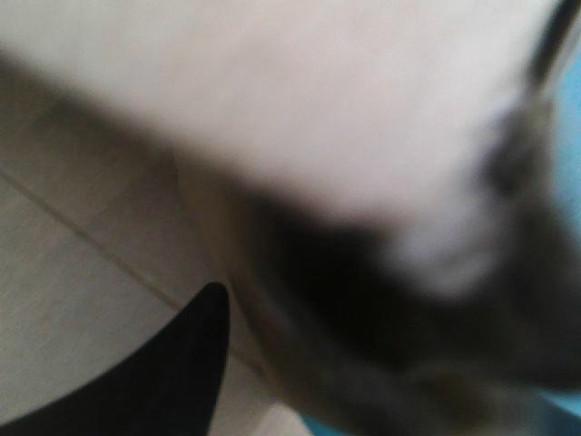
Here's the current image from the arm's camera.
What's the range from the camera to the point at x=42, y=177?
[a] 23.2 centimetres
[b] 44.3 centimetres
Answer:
a
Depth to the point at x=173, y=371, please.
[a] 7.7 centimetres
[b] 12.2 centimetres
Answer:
a
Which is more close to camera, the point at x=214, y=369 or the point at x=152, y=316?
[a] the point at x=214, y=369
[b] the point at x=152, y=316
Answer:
a
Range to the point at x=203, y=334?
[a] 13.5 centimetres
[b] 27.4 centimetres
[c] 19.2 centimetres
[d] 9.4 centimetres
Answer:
d
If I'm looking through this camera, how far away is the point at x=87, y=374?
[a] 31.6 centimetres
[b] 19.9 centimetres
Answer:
b
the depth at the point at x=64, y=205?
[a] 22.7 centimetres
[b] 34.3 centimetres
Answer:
a
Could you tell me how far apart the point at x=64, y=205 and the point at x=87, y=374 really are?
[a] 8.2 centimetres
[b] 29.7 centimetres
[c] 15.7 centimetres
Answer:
a
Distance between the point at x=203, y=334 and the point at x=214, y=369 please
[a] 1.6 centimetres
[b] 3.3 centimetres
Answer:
a
